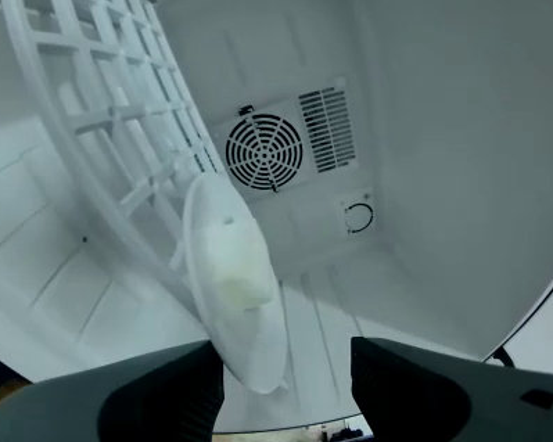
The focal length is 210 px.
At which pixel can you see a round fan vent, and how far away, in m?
(265, 147), 0.244 m

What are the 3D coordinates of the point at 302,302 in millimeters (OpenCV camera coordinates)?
(36, 115, 277)

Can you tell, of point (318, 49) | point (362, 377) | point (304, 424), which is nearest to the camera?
point (362, 377)

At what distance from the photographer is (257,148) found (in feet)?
0.794

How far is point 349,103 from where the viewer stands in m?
0.226

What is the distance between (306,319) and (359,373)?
7.64 inches

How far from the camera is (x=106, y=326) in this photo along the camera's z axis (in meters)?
0.228

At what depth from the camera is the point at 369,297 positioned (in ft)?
0.817

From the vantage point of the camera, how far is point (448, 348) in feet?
0.519

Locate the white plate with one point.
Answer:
[254,352]

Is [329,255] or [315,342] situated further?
[329,255]

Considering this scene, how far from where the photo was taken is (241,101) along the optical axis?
0.220 m

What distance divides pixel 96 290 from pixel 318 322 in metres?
0.311

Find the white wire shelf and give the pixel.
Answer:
(82, 124)

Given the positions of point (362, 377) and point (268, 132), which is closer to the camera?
point (362, 377)

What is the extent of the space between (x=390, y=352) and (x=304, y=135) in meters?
0.236

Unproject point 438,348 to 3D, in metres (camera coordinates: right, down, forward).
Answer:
(0.175, 0.135, 0.163)

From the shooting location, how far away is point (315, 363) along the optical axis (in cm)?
20.5

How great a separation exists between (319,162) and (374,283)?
179 millimetres

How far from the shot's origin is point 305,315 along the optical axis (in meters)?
0.260
